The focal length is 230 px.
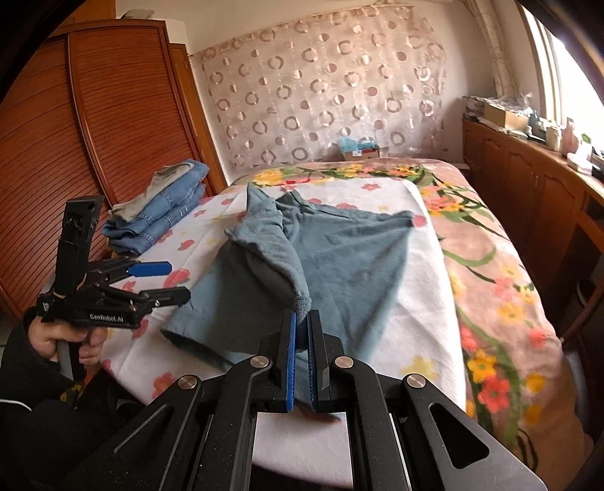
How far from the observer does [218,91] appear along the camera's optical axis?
184.7 cm

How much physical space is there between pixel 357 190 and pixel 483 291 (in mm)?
352

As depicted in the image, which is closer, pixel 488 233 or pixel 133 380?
pixel 133 380

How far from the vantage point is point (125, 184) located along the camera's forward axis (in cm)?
85.8

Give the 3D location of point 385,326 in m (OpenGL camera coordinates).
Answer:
(0.070, -0.050, -0.182)

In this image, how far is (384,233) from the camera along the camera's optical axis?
10.98 inches

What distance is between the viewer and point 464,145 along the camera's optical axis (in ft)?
5.073

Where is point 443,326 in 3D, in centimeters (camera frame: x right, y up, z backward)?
(11.9, -5.0, -16.8)

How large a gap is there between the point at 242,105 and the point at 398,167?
5.337 feet

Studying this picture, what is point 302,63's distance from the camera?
1557mm

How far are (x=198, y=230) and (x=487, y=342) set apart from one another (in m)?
0.565

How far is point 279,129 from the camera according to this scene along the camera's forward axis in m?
2.022

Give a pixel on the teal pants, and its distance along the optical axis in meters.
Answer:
(340, 257), 0.257 meters

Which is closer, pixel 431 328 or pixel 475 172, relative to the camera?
pixel 431 328

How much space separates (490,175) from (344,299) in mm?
1808

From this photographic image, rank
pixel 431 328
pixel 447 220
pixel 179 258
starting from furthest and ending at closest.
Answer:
pixel 447 220
pixel 179 258
pixel 431 328

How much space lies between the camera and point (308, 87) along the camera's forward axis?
170.0cm

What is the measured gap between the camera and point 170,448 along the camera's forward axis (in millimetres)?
42
